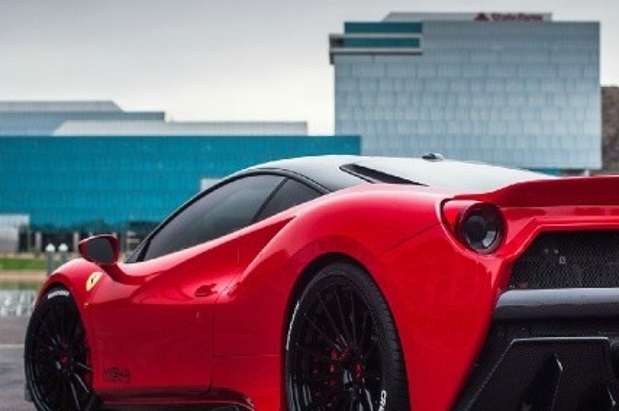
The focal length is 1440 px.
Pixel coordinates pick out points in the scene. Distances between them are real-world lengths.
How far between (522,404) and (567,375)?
0.17 metres

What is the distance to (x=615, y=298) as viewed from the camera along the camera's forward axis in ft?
14.4

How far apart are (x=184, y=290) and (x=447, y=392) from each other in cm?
182

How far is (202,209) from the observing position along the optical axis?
6247 millimetres

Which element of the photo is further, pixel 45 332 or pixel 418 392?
pixel 45 332

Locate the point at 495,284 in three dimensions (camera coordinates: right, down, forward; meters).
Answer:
(0.56, 0.24, 4.30)

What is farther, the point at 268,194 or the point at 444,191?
the point at 268,194

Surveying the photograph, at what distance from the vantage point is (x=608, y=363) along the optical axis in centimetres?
431

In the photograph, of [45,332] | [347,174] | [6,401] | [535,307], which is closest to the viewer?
[535,307]

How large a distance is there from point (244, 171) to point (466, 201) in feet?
5.94

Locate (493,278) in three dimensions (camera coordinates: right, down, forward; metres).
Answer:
(0.55, 0.22, 4.31)

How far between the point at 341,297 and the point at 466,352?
0.64m

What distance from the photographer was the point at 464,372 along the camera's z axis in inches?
170

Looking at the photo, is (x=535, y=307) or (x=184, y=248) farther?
(x=184, y=248)

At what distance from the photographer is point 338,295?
4825 mm

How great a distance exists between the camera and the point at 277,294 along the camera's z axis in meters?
5.16

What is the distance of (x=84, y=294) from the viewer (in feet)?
22.1

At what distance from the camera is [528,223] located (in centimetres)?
441

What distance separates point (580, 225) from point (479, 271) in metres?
0.38

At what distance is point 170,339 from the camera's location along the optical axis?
5.92 m

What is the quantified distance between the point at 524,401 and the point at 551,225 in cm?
55

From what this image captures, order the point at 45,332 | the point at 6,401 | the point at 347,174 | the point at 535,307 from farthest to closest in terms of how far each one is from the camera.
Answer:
the point at 6,401
the point at 45,332
the point at 347,174
the point at 535,307

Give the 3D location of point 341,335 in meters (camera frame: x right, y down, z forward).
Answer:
(0.11, 0.43, 4.81)
